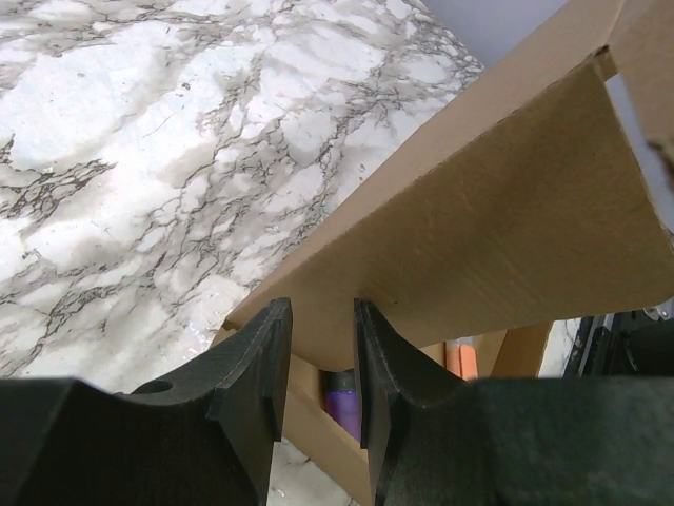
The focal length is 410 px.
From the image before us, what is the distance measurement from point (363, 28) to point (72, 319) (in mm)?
467

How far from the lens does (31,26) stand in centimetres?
30.0

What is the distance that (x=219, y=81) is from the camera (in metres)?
0.360

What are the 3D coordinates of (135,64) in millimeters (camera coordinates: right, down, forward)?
(-165, -155, 327)

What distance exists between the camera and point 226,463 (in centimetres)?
6.8

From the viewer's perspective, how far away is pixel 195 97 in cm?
34.0

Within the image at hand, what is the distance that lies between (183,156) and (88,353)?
6.10 inches

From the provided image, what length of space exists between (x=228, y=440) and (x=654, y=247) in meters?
0.089

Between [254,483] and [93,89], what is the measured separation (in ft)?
1.041

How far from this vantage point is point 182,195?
29.4 cm

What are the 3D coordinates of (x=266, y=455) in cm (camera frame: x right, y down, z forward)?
(-1.9, 5.0, 10.3)

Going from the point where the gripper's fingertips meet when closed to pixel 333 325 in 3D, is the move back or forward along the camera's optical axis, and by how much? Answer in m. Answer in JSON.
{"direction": "forward", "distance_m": 0.027}

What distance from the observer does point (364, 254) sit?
12.9 cm

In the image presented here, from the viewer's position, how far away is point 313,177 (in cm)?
35.8

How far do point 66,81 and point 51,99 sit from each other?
0.021 metres

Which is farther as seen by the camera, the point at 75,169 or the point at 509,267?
the point at 75,169

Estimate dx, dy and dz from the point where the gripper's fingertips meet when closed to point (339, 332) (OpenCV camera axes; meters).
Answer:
(0.006, 0.013, 0.030)

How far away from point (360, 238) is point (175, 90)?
0.284 metres

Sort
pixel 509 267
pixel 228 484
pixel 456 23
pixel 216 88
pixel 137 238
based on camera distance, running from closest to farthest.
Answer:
1. pixel 228 484
2. pixel 509 267
3. pixel 137 238
4. pixel 216 88
5. pixel 456 23

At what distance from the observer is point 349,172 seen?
1.251 ft

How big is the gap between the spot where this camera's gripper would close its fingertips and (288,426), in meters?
0.115

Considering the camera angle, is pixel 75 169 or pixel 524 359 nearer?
pixel 75 169

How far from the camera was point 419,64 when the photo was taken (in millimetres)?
537

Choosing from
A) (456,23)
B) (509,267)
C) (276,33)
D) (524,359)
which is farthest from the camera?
(456,23)

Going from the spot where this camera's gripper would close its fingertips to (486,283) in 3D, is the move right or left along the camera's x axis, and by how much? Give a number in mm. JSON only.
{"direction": "right", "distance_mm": 47}

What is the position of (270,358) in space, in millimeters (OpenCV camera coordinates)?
(-18, 26, 106)

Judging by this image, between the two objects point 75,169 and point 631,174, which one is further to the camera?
point 75,169
